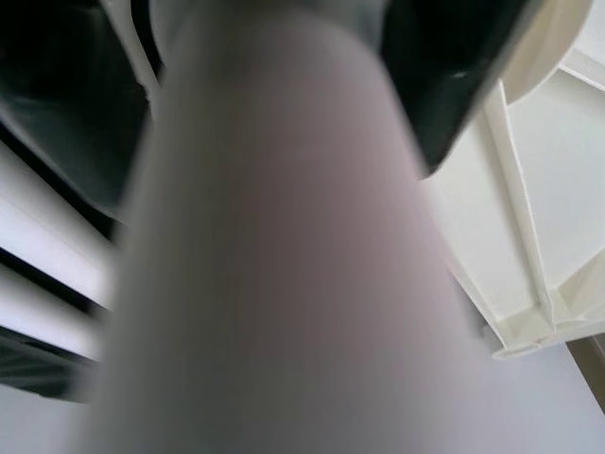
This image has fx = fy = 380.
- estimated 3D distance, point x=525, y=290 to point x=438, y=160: 27.8 centimeters
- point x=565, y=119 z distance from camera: 14.7 centimeters
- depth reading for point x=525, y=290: 29.5 centimeters
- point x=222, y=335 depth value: 4.3 centimeters
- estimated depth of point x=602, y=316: 33.9 centimeters
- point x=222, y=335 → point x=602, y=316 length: 41.0 centimeters
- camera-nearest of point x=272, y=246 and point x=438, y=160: point x=272, y=246
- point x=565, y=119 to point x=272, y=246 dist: 15.2 centimeters
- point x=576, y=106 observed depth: 14.1 centimeters
